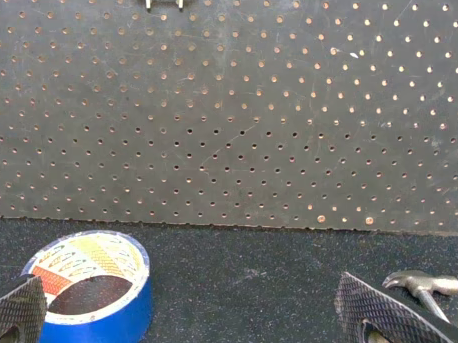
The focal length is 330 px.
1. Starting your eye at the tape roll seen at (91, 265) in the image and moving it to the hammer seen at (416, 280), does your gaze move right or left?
right
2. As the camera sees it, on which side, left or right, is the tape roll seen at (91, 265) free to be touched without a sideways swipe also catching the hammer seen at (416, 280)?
left
